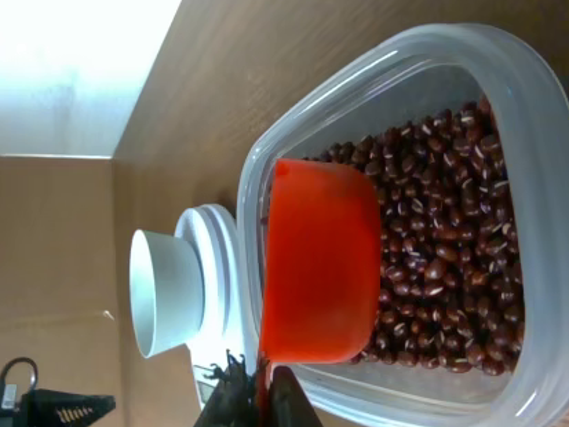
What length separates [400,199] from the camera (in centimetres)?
17.8

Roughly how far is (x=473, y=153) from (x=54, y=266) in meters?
1.168

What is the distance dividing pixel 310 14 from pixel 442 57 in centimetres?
21.9

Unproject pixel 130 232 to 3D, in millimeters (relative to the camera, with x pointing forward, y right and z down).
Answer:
(958, -336, 41)

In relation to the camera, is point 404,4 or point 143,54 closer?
point 404,4

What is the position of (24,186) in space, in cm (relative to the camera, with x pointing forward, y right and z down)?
(111.0, -66.5, -6.9)

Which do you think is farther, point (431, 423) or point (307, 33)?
point (307, 33)

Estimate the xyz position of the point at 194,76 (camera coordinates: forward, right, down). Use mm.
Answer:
(548, -110, -168)

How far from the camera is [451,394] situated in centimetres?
13.8

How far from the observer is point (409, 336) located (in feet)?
0.564

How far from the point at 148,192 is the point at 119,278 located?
0.425 m

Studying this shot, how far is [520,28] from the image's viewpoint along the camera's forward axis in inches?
7.00

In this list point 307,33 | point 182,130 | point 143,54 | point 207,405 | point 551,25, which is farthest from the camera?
point 143,54

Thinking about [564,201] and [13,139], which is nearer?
[564,201]

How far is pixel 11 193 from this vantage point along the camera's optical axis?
3.593ft

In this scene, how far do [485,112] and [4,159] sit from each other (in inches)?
48.49

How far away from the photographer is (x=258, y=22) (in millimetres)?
387

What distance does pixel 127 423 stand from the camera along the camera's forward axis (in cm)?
106.7

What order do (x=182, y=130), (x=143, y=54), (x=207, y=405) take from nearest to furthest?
(x=207, y=405), (x=182, y=130), (x=143, y=54)

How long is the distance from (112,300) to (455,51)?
1.191 m

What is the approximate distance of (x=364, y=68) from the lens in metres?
0.146

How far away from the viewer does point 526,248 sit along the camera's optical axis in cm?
9.6

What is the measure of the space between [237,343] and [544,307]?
30.9cm
